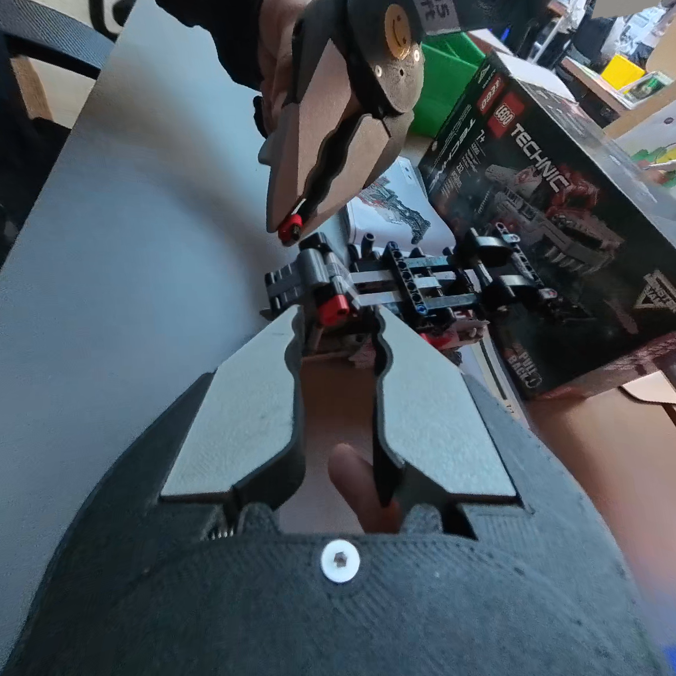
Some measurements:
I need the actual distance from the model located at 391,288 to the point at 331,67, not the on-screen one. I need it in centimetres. 12.2
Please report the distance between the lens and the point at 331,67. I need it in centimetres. 17.2
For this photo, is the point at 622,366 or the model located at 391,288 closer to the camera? model located at 391,288
